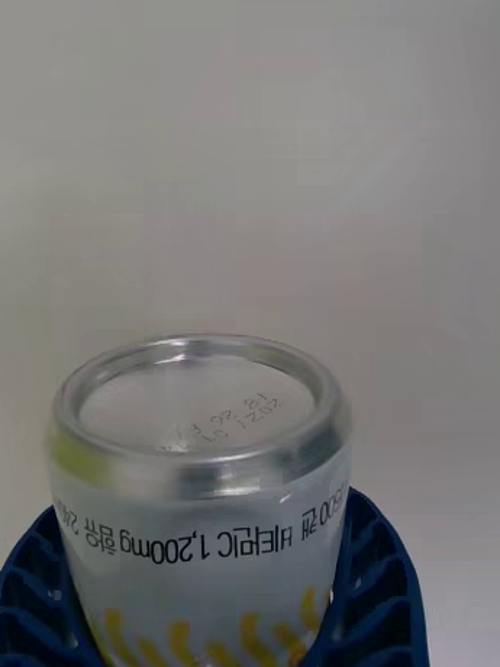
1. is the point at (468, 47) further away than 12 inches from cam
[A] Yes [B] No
B
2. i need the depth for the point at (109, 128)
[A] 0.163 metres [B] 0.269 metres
A
